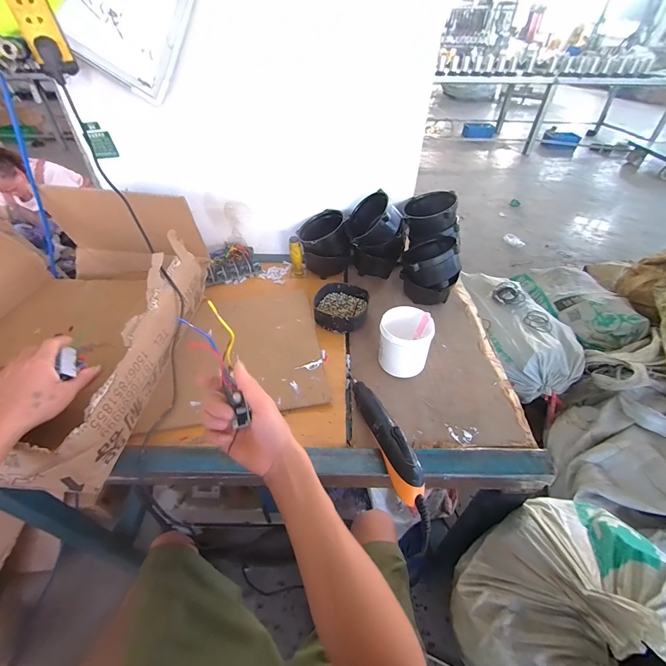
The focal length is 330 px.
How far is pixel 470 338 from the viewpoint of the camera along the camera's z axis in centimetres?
71.4

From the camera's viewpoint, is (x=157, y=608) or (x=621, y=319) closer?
(x=157, y=608)

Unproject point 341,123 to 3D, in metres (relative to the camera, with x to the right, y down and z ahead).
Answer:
(0.020, -0.519, 0.810)

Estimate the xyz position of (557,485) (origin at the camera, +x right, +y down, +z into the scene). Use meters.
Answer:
(0.783, 0.532, 1.140)

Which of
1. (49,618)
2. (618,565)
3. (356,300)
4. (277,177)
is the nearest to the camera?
(618,565)

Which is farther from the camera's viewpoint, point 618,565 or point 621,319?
point 621,319

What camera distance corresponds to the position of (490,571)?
20.43 inches

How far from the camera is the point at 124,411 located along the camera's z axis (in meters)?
0.502

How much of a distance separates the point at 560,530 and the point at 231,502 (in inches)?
30.63

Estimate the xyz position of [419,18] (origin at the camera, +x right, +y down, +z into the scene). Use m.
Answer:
(0.179, -0.653, 0.677)

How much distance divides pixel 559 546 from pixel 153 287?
31.65 inches

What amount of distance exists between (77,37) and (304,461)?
0.825 meters

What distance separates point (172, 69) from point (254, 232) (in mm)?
383

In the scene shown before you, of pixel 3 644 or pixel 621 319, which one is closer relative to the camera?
pixel 3 644

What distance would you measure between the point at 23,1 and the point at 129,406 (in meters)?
0.674

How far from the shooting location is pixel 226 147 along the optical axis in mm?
798

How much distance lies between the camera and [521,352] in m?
1.303

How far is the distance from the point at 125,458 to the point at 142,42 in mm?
746

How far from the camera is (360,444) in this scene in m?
0.545

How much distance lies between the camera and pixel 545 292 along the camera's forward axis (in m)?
1.819

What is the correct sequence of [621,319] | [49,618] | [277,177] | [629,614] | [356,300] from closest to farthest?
1. [629,614]
2. [356,300]
3. [277,177]
4. [49,618]
5. [621,319]

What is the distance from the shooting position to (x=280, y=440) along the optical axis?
0.386 meters

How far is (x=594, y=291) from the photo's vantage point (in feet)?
5.711
